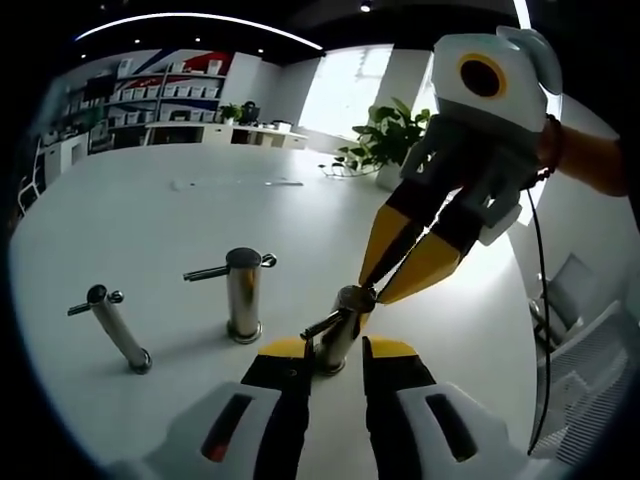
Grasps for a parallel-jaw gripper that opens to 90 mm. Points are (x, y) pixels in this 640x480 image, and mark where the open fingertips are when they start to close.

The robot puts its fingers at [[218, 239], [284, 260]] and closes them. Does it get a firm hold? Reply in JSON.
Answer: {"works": false, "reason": "misses"}

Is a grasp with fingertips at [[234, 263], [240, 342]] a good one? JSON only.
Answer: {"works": true}

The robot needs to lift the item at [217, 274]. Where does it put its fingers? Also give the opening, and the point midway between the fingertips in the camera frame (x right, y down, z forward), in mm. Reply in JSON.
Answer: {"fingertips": [[204, 282], [292, 310]], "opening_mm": 60, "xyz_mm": [-53, 32, 118]}

